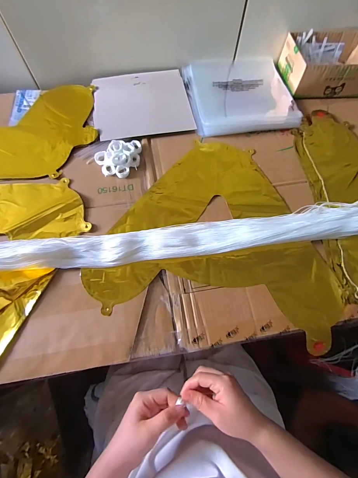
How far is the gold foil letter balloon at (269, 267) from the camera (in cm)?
42.1
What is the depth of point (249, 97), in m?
0.538
